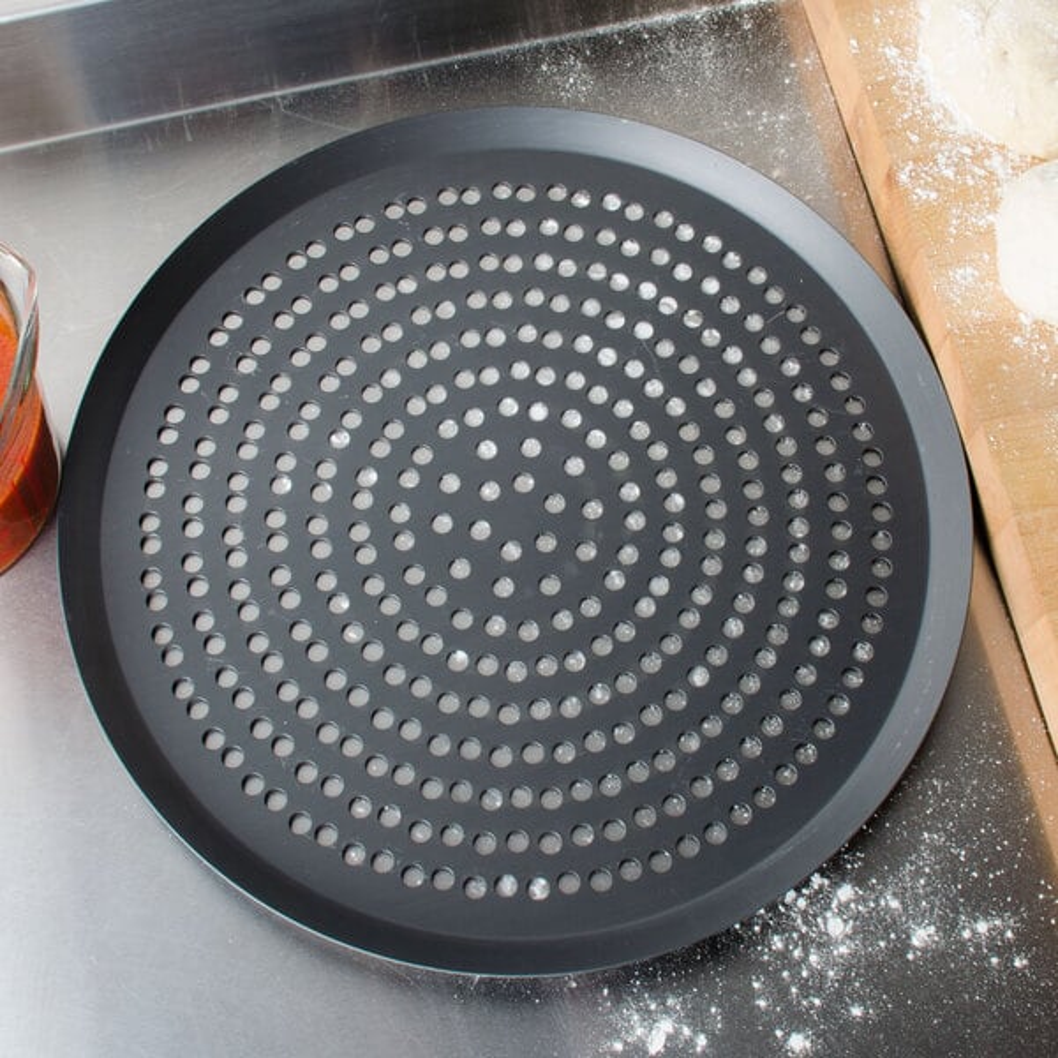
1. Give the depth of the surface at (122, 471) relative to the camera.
~823 millimeters
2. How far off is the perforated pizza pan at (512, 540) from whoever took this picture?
~809 millimeters
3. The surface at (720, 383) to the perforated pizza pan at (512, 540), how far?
~112 millimeters
